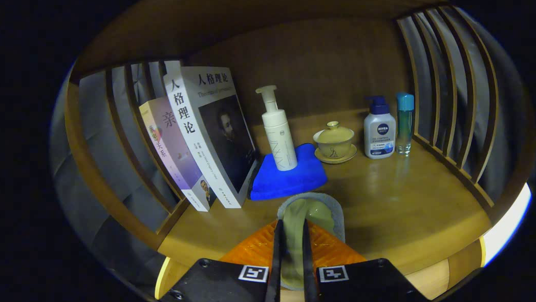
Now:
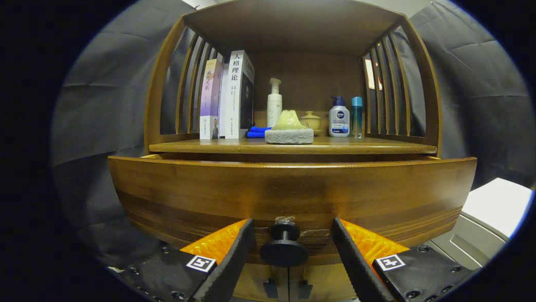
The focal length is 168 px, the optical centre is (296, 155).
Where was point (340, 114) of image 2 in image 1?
[382, 128]
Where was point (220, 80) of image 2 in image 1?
[177, 125]
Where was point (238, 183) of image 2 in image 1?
out of view
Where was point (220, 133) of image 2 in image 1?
[218, 191]
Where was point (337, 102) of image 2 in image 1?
[377, 108]
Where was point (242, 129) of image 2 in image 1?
[243, 189]
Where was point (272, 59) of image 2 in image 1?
[252, 40]
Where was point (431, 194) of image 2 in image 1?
out of view
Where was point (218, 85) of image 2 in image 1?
[178, 135]
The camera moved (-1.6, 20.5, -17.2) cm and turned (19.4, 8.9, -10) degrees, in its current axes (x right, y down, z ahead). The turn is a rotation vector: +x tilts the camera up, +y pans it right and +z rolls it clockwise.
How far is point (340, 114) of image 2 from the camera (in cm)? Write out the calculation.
Match in image 1: (382, 128)
Lens distortion: too large to triangulate
Depth ≈ 45.9 cm
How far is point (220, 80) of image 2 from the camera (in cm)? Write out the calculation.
Match in image 1: (177, 125)
Lens distortion: too large to triangulate
Depth ≈ 36.8 cm
